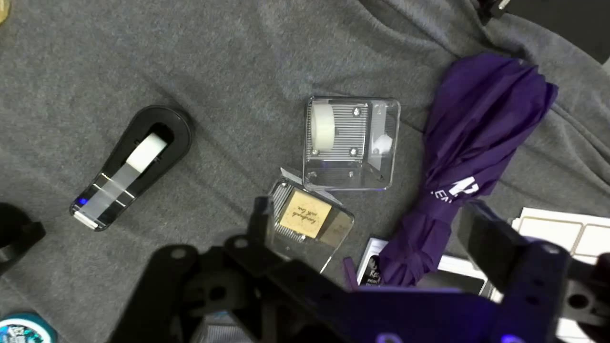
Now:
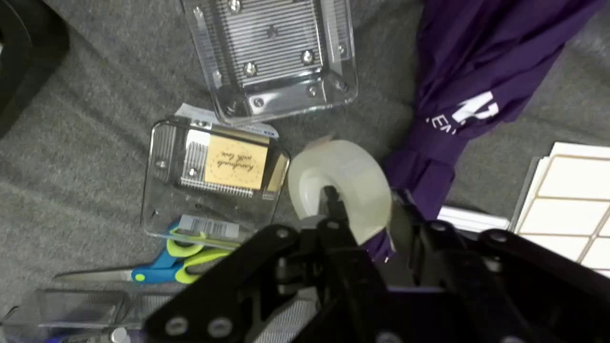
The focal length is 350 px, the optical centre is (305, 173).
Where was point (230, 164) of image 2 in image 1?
[301, 216]
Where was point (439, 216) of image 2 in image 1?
[440, 262]
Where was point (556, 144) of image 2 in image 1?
[524, 208]
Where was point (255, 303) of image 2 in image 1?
on the gripper
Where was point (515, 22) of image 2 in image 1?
[484, 137]
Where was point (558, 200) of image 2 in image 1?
hidden
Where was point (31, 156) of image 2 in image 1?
[153, 210]
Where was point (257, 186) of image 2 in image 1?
[313, 236]
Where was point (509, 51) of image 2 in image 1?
[482, 153]
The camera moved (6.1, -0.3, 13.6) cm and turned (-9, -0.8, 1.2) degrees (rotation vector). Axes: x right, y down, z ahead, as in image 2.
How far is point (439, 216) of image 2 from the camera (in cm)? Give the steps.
Same point in image 1: (440, 262)
Lens distortion: small
With the camera's turn undone = (440, 262) rotated by (9, 0.8, -1.2) degrees = (443, 203)
Shift in y = 203 - 216 = -13 px
Pixels from centre = 203 - 173 = 30 px
Depth = (focal length * move down - pixels from centre * move ahead) / shift = (350 * (-0.3) - 30 * 13.6) / (-13) = (-105 - 408) / (-13) = -513 / (-13) = 39.5 cm
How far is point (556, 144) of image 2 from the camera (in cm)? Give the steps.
Same point in image 1: (524, 208)
Lens distortion: small
With the camera's turn undone = (524, 208) rotated by (9, 0.8, -1.2) degrees = (530, 148)
Shift in x = 530 - 556 = -26 px
Pixels from centre = 530 - 305 = 225 px
Depth = (focal length * move right - pixels from centre * move ahead) / shift = (350 * 6.1 - 225 * 13.6) / (-26) = (2135 - 3060) / (-26) = -925 / (-26) = 35.6 cm
